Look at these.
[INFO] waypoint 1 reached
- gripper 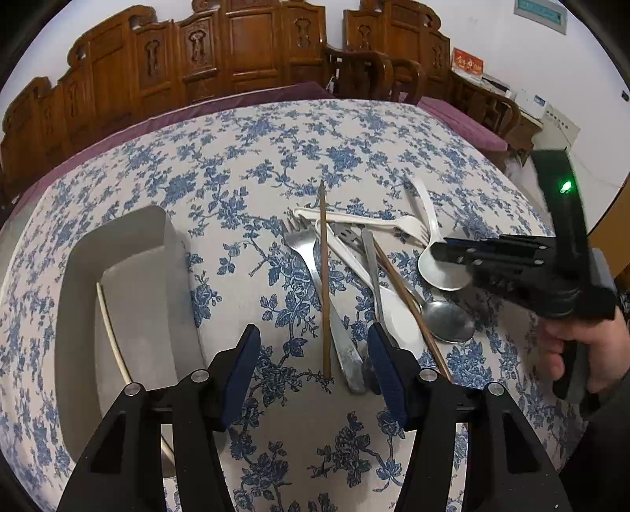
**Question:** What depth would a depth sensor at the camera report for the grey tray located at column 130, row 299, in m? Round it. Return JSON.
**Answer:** {"answer_m": 0.18}

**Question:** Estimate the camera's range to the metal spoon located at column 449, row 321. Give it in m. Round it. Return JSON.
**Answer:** {"answer_m": 0.17}

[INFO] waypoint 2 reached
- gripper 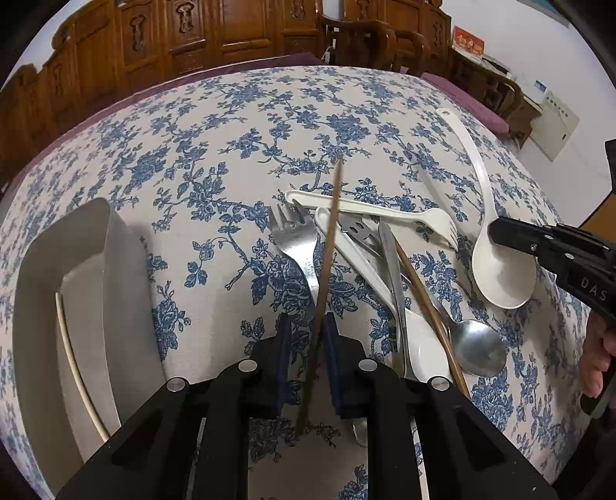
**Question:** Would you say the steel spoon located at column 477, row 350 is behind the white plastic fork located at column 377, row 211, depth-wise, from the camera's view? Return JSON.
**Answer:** {"answer": false}

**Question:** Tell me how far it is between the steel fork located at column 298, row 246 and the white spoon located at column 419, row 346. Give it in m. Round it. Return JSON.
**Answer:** {"answer_m": 0.09}

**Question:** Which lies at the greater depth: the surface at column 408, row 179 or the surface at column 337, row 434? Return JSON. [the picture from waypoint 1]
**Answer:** {"answer": "surface at column 408, row 179"}

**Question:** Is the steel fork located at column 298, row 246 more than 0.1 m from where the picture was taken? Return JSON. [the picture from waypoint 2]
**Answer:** {"answer": true}

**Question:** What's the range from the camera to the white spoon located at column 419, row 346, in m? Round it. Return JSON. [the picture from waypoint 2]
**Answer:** {"answer_m": 0.12}

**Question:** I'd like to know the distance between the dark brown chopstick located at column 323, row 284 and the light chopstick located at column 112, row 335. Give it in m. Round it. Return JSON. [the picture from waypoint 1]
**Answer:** {"answer_m": 0.20}

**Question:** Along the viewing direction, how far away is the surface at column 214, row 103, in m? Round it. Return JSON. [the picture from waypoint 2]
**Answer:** {"answer_m": 0.27}

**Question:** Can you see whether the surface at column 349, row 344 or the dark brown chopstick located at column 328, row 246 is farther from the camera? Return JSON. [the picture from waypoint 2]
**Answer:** {"answer": "dark brown chopstick located at column 328, row 246"}

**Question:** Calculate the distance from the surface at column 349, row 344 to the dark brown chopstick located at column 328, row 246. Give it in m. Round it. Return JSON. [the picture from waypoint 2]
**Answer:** {"answer_m": 0.07}

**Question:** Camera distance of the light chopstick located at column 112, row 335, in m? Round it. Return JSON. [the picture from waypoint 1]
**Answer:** {"answer_m": 0.16}

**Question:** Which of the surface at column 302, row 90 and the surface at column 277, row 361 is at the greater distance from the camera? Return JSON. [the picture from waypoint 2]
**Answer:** {"answer": "surface at column 302, row 90"}

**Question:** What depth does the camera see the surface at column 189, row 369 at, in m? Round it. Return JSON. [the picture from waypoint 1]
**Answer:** {"answer_m": 0.13}

